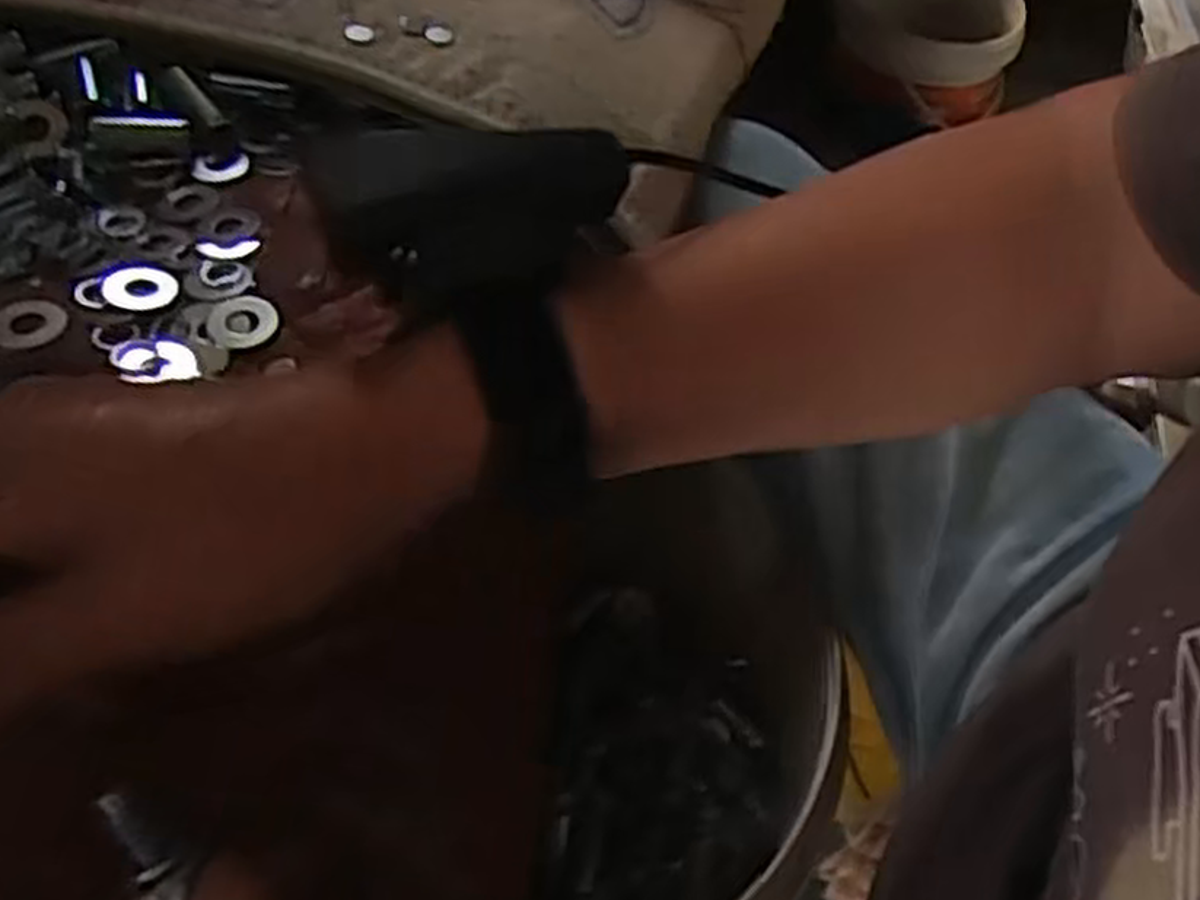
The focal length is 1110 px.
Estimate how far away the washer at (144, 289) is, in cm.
36.9
